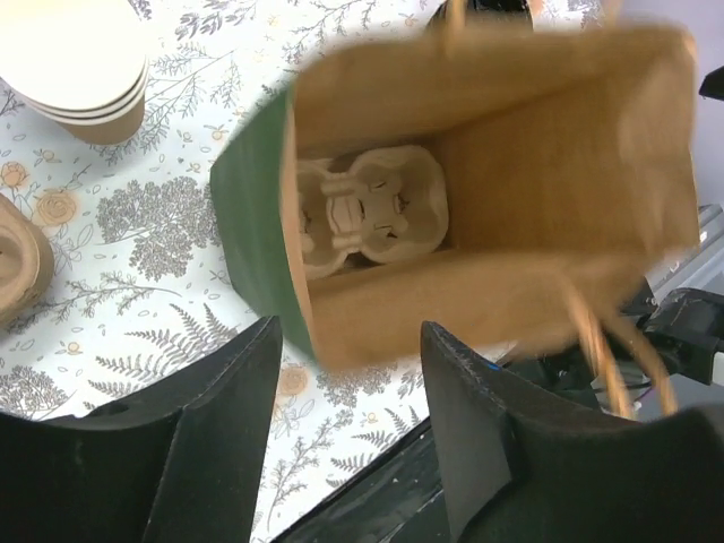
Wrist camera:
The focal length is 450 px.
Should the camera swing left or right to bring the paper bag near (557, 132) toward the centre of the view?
Right.
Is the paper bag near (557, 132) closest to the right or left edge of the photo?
Right.
